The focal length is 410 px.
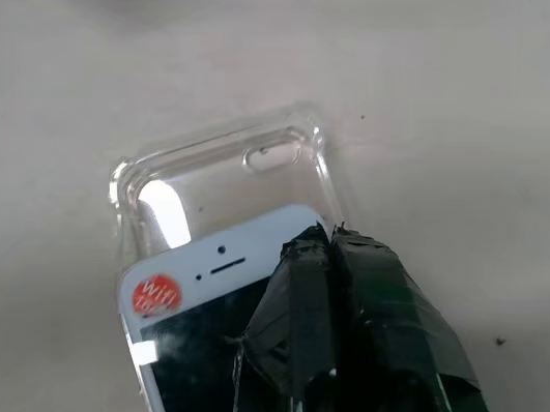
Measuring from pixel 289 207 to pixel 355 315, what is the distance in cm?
4.6

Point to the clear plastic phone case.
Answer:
(218, 174)

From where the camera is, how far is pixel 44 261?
0.104 metres

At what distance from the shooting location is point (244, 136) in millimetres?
114

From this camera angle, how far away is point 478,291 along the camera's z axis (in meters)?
0.103

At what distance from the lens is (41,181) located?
0.109 metres

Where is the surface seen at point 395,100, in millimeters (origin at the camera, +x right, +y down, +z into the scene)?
(35, -30, 117)

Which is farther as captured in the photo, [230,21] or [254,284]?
[230,21]

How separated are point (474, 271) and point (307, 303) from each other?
6.2 cm

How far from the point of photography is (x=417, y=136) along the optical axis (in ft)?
0.376

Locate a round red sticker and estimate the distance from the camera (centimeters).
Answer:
[154,293], 9.6 centimeters

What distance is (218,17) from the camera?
12.2 cm

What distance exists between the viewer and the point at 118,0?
122 millimetres

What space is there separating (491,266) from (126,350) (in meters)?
0.095

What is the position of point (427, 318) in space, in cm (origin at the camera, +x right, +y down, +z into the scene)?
(2.4, 1.8, 6.3)

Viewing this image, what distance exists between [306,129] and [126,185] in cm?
5.1

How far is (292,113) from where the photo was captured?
11.6 cm

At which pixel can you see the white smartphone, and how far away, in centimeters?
(194,328), 9.4 centimeters
